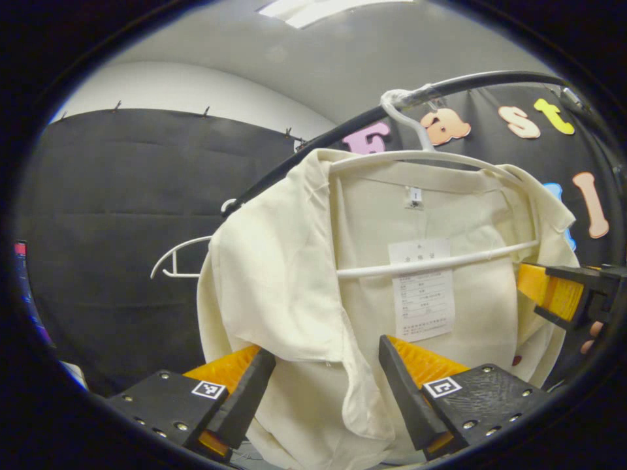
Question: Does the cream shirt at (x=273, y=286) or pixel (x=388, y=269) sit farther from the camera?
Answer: pixel (x=388, y=269)

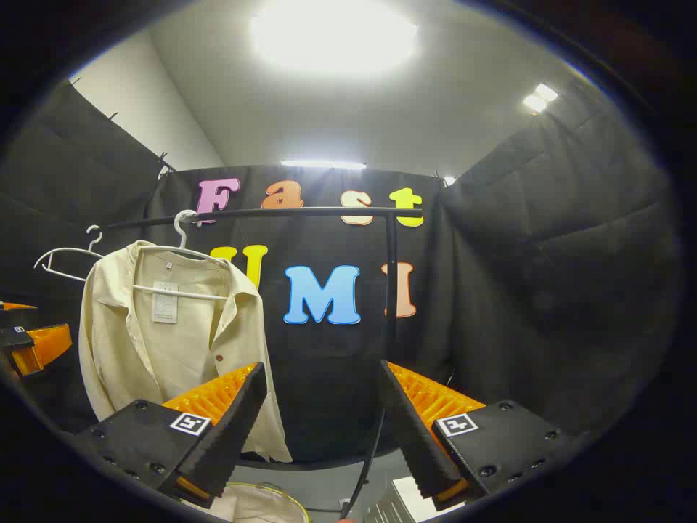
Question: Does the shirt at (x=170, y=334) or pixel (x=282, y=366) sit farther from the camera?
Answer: pixel (x=282, y=366)

